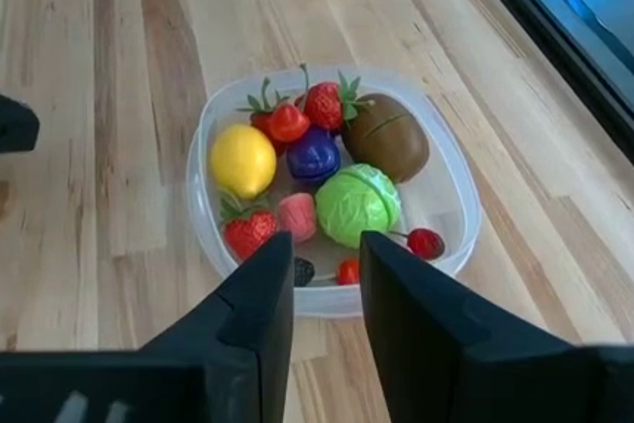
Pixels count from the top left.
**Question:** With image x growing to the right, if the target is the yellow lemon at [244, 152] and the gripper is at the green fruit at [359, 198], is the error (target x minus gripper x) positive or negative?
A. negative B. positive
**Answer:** A

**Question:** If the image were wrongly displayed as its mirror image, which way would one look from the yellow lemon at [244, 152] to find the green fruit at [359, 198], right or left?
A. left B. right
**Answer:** A

